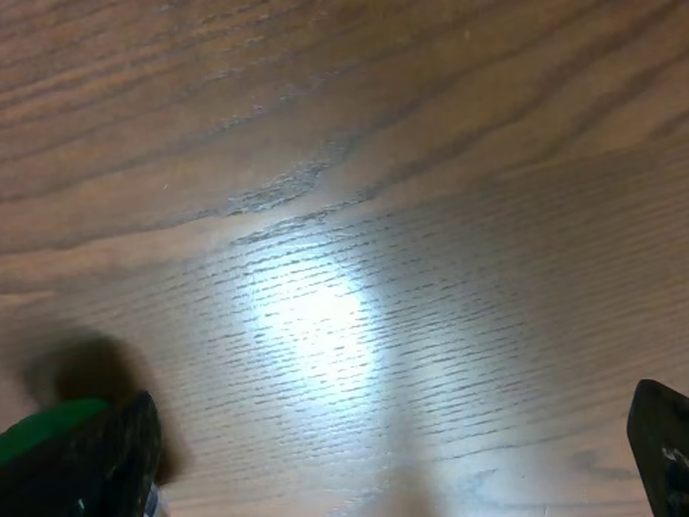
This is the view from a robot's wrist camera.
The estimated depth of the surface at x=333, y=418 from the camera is 26 centimetres.
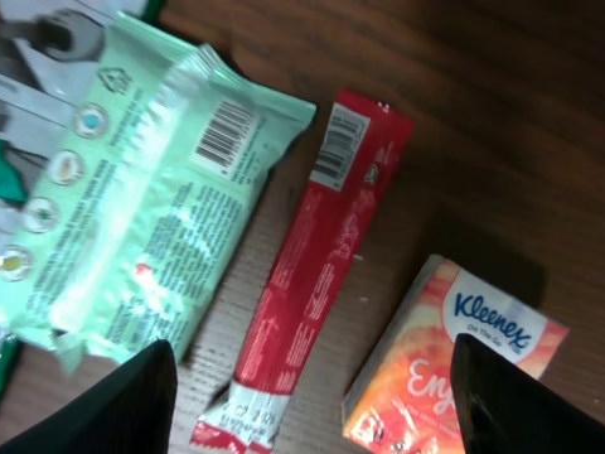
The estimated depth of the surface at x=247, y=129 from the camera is 15 centimetres.
